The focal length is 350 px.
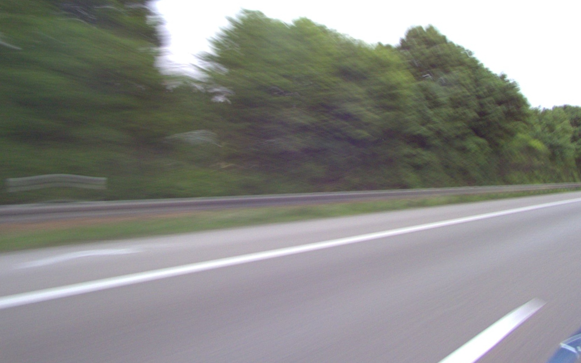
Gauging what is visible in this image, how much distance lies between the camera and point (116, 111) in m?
12.2

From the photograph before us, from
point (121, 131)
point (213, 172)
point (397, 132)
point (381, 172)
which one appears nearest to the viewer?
point (121, 131)

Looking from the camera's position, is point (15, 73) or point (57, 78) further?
point (57, 78)

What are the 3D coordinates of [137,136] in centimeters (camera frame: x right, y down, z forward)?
(-596, -168, 1354)

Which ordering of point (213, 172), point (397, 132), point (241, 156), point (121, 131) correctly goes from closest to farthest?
point (121, 131), point (213, 172), point (241, 156), point (397, 132)

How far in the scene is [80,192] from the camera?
10768 millimetres

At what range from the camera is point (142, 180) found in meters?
12.1

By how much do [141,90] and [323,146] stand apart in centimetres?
914

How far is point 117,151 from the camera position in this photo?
47.4 ft

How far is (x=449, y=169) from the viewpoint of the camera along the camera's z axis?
26.8m

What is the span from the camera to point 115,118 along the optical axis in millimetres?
12385

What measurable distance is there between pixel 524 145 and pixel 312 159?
104 feet

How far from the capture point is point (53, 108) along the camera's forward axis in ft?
34.8

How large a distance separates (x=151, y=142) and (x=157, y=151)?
0.53 meters

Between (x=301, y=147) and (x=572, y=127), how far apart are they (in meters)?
48.9

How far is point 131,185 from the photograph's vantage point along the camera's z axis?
1183cm

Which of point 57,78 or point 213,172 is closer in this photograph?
point 57,78

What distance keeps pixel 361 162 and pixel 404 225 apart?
10.5 meters

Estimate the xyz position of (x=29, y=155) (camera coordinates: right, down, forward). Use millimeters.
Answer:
(-7515, -715, 10029)

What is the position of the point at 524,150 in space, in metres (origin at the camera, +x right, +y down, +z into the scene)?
(26.05, -3.34, 38.49)

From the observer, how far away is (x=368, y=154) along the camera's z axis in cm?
2181

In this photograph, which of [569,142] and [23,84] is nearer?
[23,84]

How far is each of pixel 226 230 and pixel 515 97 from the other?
30981 mm
